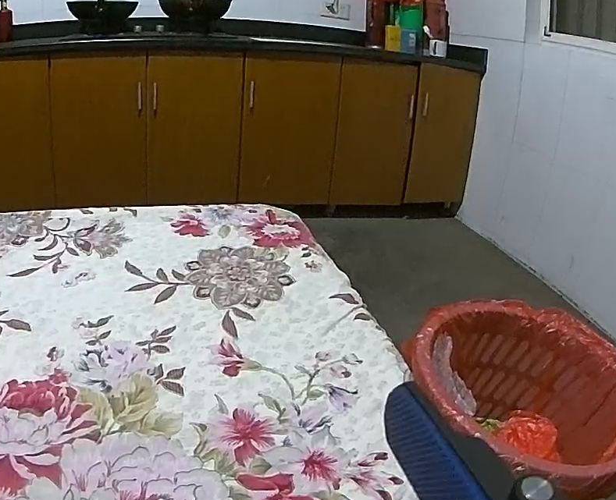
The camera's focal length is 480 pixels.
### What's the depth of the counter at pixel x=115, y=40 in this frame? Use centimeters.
I'd estimate 157.5 cm.

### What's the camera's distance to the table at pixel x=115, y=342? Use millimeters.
Its depth is about 407 mm.

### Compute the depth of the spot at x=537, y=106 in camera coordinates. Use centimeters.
183.6 cm.

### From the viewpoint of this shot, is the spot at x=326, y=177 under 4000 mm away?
yes

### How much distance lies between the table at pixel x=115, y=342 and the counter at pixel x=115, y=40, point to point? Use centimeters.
155.2 cm or so.

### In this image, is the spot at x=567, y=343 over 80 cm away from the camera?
no

